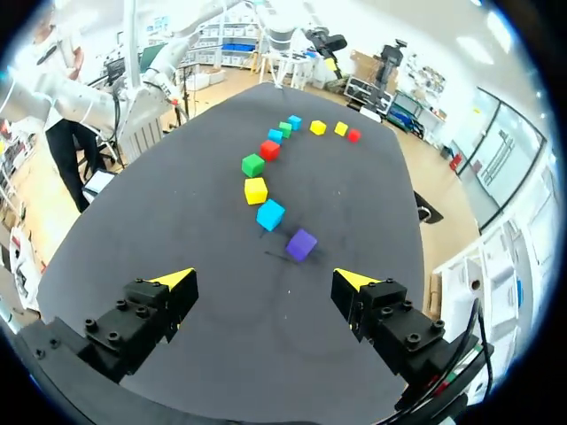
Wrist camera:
the spot at 198,103 depth (from camera) = 2.07 m.
farther item, the spot at 256,79 vs the spot at 174,309 = The spot at 256,79.
the spot at 275,303 depth from viewpoint = 0.22 m.
larger camera distance the spot at 290,344 or the spot at 419,262 = The spot at 419,262.
viewer distance to the spot at 281,363 = 0.17 m.
est. distance the spot at 174,309 to the spot at 281,363 = 0.18 m.
